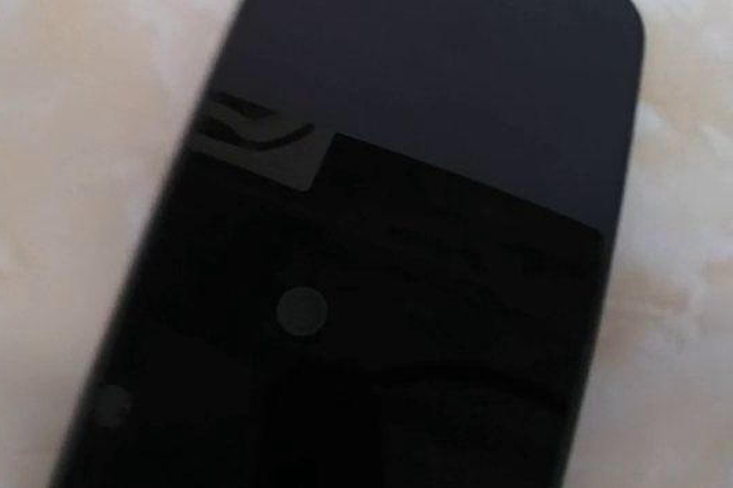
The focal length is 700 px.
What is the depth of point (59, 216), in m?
0.116
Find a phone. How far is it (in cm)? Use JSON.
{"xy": [343, 363], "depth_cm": 10.0}
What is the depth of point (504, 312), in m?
0.102
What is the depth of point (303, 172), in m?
0.109
